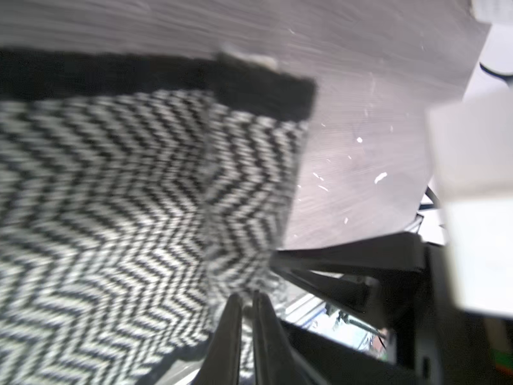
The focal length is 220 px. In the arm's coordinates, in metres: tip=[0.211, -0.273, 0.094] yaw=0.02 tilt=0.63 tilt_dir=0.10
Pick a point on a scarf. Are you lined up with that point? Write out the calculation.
Scarf: pixel (98, 200)
Where the gripper would land, going straight down: (187, 236)
Offset right in the image ≈ -0.041 m
Offset up in the image ≈ 0.037 m
Image right, in the arm's axes = (cos(yaw), sin(yaw)) = (cos(0.02), sin(0.02)) = (1.000, 0.020)
Image up, in the arm's axes = (-sin(yaw), cos(yaw)) = (-0.020, 1.000)
Move = offset right × image right + offset up × image up = -0.041 × (1.000, 0.020) + 0.037 × (-0.020, 1.000) = (-0.042, 0.036) m
Goal = tip + move = (0.211, -0.273) + (-0.042, 0.036) = (0.169, -0.237) m
Length of the move = √((-0.042)² + 0.036²) = 0.055 m
Lined up (within 0.02 m)? 0.055 ≥ 0.02, so no
